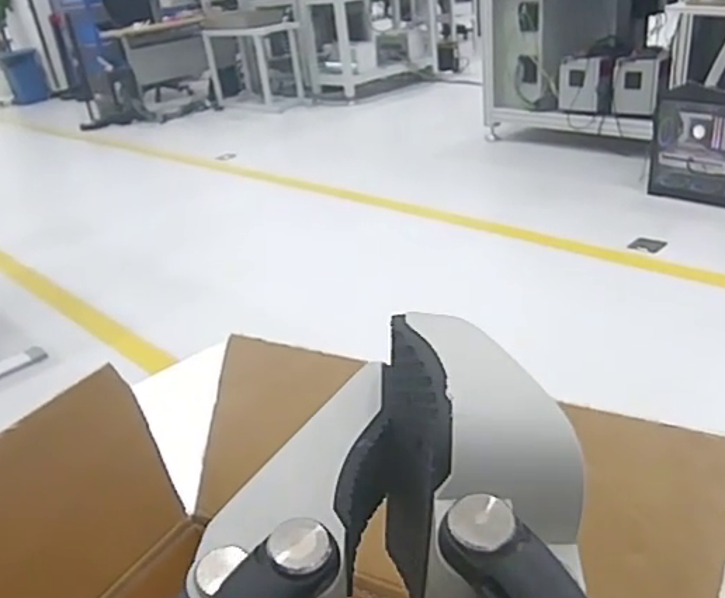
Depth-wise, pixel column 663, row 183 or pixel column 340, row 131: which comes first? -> pixel column 663, row 183
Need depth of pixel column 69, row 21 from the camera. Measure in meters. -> 5.11
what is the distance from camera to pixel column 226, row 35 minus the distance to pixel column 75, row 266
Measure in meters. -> 2.20
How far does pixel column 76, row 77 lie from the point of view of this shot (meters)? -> 5.34
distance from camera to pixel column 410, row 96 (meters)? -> 4.93
